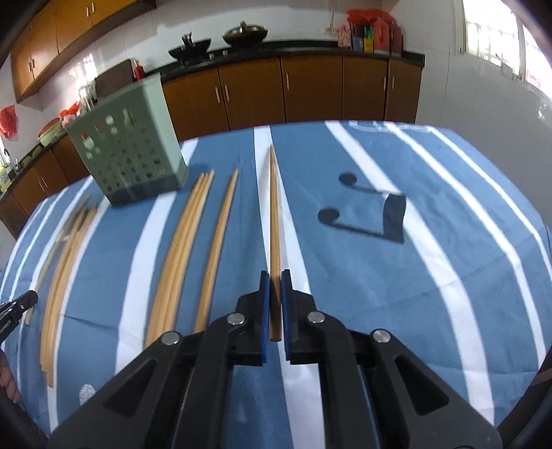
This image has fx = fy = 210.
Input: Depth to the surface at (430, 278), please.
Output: 136 millimetres.
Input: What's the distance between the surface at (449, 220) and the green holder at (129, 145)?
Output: 367 millimetres.
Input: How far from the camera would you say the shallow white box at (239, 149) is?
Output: Not visible.
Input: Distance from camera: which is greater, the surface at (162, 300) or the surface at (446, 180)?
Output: The surface at (446, 180).
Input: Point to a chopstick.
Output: (274, 221)
